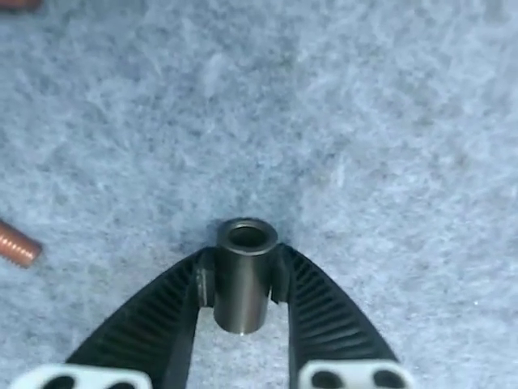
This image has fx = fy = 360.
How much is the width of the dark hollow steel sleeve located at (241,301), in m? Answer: Best guess: 0.017 m.
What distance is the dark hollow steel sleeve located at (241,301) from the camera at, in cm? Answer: The depth is 11.3 cm.
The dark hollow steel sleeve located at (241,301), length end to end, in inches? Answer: About 1.5 in, I think.
